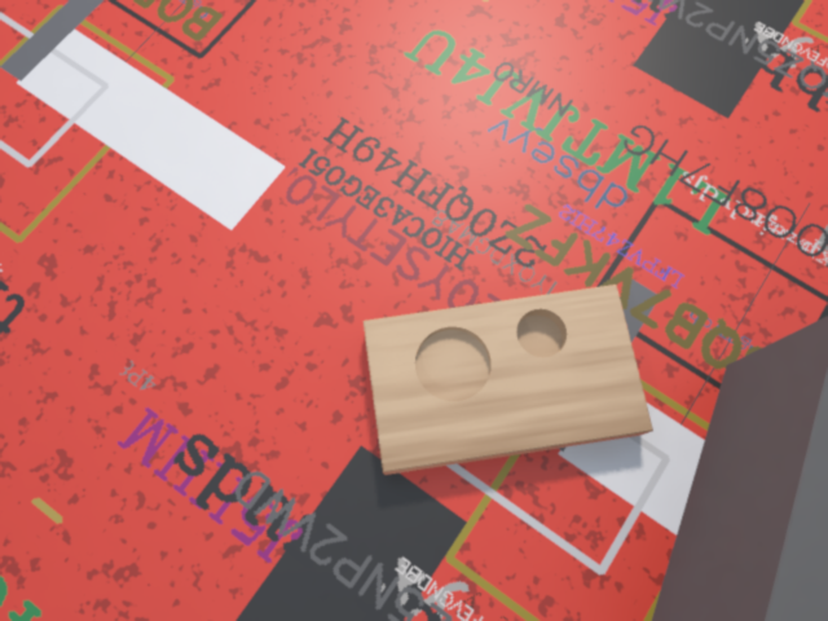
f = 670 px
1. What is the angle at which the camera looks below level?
approximately 73°
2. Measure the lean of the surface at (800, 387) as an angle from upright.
approximately 0°
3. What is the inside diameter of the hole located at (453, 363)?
approximately 2.9 centimeters
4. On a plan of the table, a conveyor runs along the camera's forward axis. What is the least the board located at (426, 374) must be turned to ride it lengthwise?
approximately 82°
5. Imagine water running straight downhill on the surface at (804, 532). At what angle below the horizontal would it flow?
approximately 0°
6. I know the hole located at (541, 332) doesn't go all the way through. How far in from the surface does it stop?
approximately 0.9 centimeters
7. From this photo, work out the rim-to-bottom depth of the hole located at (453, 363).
approximately 0.5 centimeters
